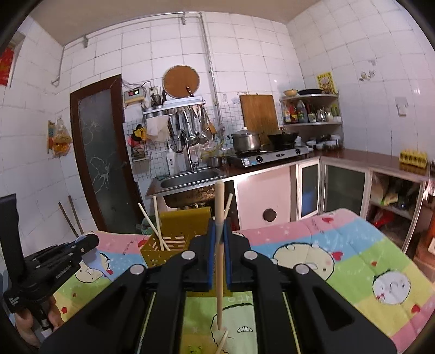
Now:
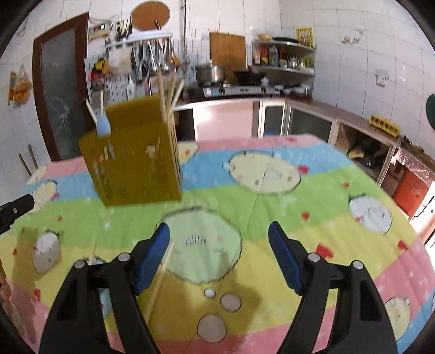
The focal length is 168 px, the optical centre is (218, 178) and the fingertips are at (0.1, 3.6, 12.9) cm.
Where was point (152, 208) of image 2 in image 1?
[207, 301]
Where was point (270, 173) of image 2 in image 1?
[308, 264]
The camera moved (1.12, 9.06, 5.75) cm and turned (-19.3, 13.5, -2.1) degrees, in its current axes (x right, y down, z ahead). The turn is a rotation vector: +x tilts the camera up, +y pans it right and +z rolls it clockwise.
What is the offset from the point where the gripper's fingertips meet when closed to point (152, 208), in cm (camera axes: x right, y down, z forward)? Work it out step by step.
In image 1: (207, 301)
Lens distortion: too large to triangulate
Estimated depth ≈ 25.1 cm
Right of the camera ≈ -10.5 cm
Down from the camera ≈ 4.8 cm
Offset = (right, down, depth) - fingertips = (-10.5, 4.8, 25.1) - (0.1, 3.6, 12.9) = (-10.6, 1.2, 12.2) cm
Between the fingers? no
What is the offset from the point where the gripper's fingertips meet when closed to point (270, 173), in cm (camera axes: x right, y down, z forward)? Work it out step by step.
In image 1: (308, 264)
Lens distortion: too large to triangulate
Estimated depth ≈ 31.2 cm
Right of the camera ≈ 10.0 cm
Down from the camera ≈ -0.9 cm
Offset = (right, down, depth) - fingertips = (10.0, -0.9, 31.2) - (0.1, 3.6, 12.9) = (9.9, -4.5, 18.3) cm
Between the fingers? no
